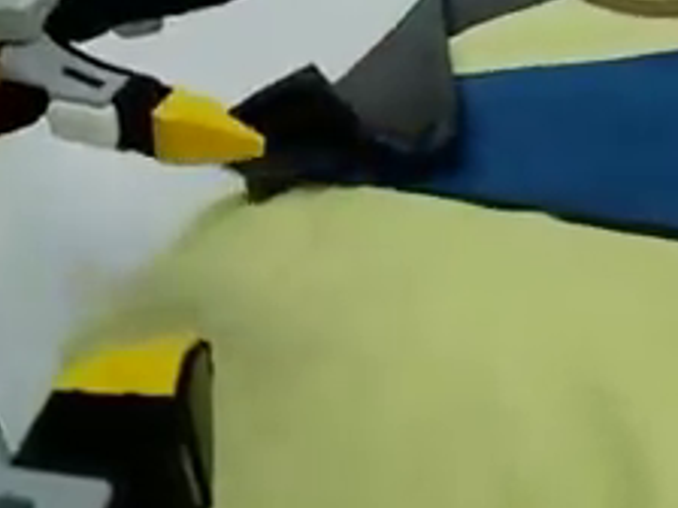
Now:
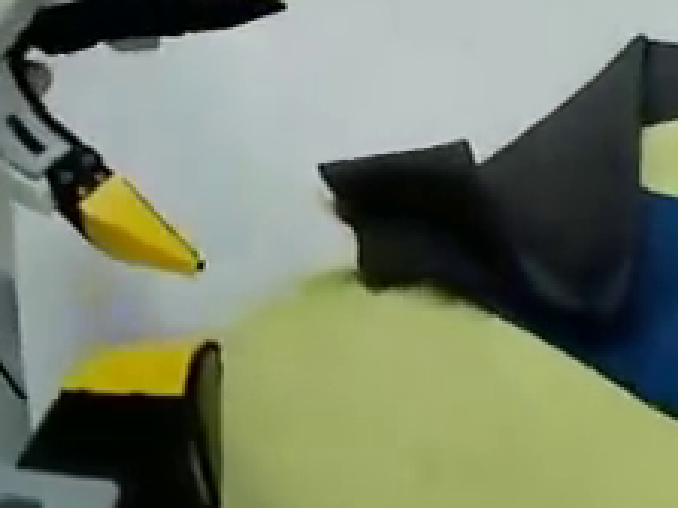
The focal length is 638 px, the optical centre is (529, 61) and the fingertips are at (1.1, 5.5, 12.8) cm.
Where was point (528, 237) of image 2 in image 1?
[371, 119]
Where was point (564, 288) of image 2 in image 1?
[404, 143]
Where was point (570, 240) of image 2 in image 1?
[403, 116]
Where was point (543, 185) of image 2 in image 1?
[377, 88]
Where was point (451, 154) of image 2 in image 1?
[306, 75]
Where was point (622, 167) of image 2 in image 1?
[436, 65]
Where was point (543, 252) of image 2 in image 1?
[384, 126]
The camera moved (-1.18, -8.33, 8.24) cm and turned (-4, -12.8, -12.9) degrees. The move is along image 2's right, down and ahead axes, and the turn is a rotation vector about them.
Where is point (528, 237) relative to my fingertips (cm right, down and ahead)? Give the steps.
Match in image 1: (371, 119)
Lens distortion: small
Without the rotation = (371, 119) rotated by (4, 12.8, 12.9) degrees = (512, 54)
Shift in y = 54 - 237 = -183 px
Pixels from centre = 54 - 61 = -7 px
Depth = (focal length · move down - pixels from centre · move ahead) / shift = (638 · (-8.33) - (-7) · 8.24) / (-183) = (-5314.54 - (-57.68)) / (-183) = -5256.86 / (-183) = 28.7 cm
Right of the camera ≈ -0.1 cm
Down from the camera ≈ 8.1 cm
From the fingertips = (right, down, depth) - fingertips = (-0.1, 8.1, 28.7) - (1.1, 5.5, 12.8) = (-1.2, 2.6, 15.9) cm
If I closed now, would that point be between the fingertips? no
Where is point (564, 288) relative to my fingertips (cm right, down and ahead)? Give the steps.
Match in image 1: (404, 143)
Lens distortion: small
Without the rotation = (404, 143) rotated by (4, 12.8, 12.9) degrees = (538, 84)
Shift in y = 84 - 288 = -204 px
Pixels from centre = 84 - 61 = 23 px
Depth = (focal length · move down - pixels from centre · move ahead) / shift = (638 · (-8.33) - 23 · 8.24) / (-204) = (-5314.54 - 189.52) / (-204) = -5504.06 / (-204) = 27.0 cm
Right of the camera ≈ 1.6 cm
Down from the camera ≈ 10.1 cm
From the fingertips = (right, down, depth) - fingertips = (1.6, 10.1, 27.0) - (1.1, 5.5, 12.8) = (0.5, 4.6, 14.2) cm
If I closed now, would that point be between the fingertips? no
